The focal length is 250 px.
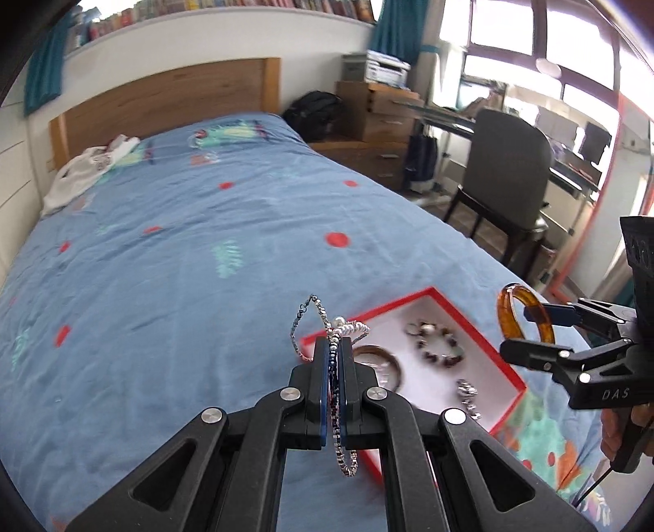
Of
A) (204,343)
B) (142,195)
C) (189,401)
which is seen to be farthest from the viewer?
(142,195)

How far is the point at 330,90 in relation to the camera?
57.36 inches

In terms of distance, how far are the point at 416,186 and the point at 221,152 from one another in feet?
4.874

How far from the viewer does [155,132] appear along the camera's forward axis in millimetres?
1011

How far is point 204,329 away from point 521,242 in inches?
44.87

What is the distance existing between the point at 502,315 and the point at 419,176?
5.438 feet

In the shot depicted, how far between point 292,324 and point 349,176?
0.606 meters

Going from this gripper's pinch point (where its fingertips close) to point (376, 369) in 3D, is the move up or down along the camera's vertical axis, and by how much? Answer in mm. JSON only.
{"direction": "down", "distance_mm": 71}

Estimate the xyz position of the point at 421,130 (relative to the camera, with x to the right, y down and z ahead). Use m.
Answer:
(0.657, -1.091, 1.542)

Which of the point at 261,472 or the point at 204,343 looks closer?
the point at 261,472

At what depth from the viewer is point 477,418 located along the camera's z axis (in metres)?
0.229

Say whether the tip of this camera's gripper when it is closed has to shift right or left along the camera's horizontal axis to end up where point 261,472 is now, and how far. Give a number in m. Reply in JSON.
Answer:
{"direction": "left", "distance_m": 0.016}

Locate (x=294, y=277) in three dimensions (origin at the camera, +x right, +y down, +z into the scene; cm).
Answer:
(-5.9, -0.2, 38.2)

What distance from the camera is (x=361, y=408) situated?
73mm

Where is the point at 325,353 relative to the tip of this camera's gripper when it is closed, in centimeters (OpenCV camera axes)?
(-0.3, -0.3, -2.6)

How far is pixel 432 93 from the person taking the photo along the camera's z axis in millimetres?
1396

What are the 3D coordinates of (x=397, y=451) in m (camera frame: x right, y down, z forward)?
(0.017, 0.046, 0.054)

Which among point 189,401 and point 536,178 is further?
point 536,178

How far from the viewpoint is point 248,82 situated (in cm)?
113.4

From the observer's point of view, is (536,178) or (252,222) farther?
(536,178)

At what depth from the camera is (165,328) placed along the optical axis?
0.281 m

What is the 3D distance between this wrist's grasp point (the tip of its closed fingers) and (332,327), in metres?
0.010

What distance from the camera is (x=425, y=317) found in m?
0.341

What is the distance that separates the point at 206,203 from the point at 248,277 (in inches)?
12.17

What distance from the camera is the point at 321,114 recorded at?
1.305 metres

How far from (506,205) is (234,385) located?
1108 millimetres

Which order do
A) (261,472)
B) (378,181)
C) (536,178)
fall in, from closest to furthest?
(261,472) → (536,178) → (378,181)
